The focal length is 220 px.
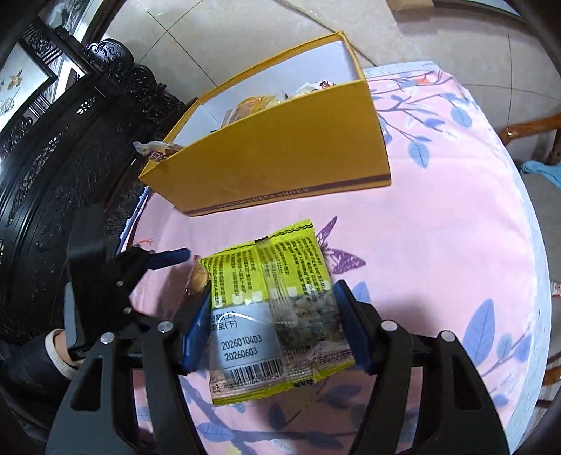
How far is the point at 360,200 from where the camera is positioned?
8.35 inches

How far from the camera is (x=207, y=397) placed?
0.18 metres

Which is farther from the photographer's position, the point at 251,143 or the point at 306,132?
the point at 251,143

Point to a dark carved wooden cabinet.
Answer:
[53, 175]

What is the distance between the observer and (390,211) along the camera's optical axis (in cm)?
18.9

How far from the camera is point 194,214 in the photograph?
34.9 cm

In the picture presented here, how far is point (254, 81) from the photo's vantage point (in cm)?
32.5

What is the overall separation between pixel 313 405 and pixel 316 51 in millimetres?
448

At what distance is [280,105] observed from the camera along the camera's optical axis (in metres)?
0.14

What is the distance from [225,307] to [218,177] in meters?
0.18

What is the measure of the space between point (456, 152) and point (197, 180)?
316mm

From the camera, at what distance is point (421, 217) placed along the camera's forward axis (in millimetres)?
168

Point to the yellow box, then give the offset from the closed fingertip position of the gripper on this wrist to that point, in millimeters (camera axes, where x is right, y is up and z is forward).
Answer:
(281, 165), offset (1, 100, 78)

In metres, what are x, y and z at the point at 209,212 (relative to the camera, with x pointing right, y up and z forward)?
(-0.110, 0.027, 0.330)

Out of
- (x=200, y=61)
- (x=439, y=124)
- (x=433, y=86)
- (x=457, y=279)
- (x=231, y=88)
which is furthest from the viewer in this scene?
(x=200, y=61)

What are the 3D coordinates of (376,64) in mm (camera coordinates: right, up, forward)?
(217, 367, 338)

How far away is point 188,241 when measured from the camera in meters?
0.33

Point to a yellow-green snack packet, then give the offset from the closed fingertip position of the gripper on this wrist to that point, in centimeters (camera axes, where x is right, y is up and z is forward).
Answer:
(274,308), offset (-0.3, 0.0, -3.4)

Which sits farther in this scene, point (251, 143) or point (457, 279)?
point (251, 143)

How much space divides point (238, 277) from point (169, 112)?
0.57 metres

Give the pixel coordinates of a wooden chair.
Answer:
(526, 130)
